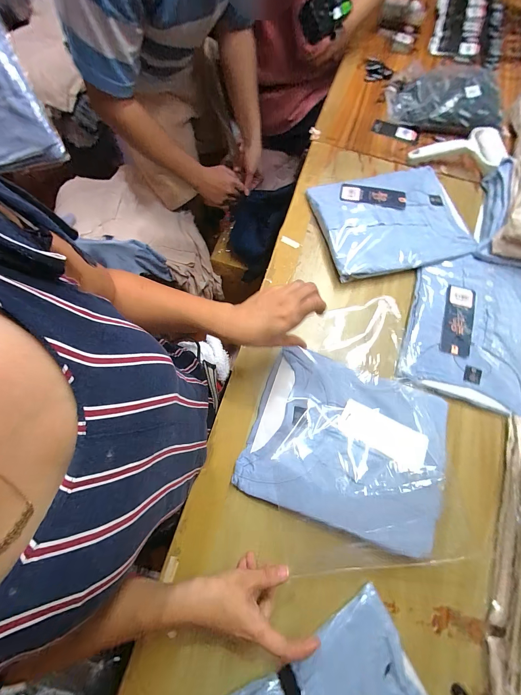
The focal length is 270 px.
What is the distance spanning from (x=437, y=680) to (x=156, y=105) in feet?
4.12

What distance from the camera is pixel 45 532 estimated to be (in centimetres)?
16.3

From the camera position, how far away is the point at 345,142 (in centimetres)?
61.8

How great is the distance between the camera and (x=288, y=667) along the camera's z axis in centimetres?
30.6

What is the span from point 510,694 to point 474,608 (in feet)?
0.22

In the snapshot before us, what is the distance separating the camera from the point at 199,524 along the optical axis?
36.4 centimetres

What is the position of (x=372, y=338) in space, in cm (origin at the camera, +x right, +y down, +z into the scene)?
(16.1, -1.3, 39.6)

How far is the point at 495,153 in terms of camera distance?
0.61m

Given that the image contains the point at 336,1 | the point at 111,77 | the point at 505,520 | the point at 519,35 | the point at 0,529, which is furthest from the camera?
the point at 519,35

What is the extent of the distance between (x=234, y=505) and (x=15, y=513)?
266mm

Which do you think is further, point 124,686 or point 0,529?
point 124,686

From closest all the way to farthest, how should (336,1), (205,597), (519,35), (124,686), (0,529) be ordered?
(0,529) < (205,597) < (124,686) < (336,1) < (519,35)

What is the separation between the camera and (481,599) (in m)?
0.34

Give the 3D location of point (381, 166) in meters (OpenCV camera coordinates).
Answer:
(0.255, -0.383, 0.580)

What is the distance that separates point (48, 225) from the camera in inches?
7.05

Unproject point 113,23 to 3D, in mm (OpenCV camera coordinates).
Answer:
(-241, -530, 449)

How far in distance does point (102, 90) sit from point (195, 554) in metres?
0.84

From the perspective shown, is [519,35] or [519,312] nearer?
[519,312]

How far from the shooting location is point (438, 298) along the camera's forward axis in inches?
18.09

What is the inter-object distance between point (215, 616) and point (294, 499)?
0.14 m

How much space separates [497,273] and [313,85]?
0.72 metres

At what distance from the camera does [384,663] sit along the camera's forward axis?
0.30 meters

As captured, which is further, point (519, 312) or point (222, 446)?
point (519, 312)
